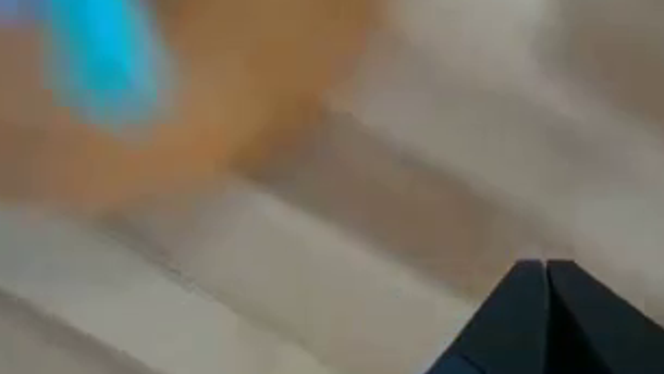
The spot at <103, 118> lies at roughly 0.310m from the camera.
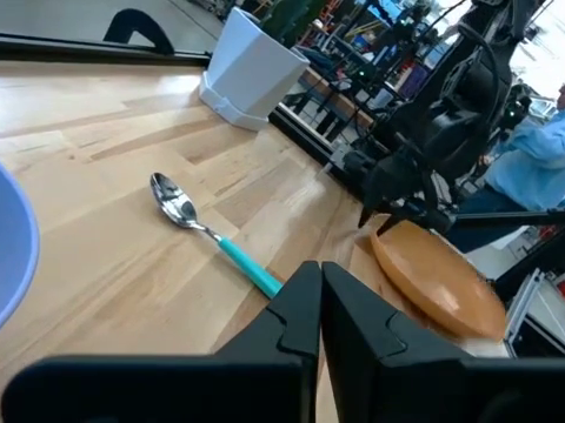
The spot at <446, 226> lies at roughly 0.502m from the camera.
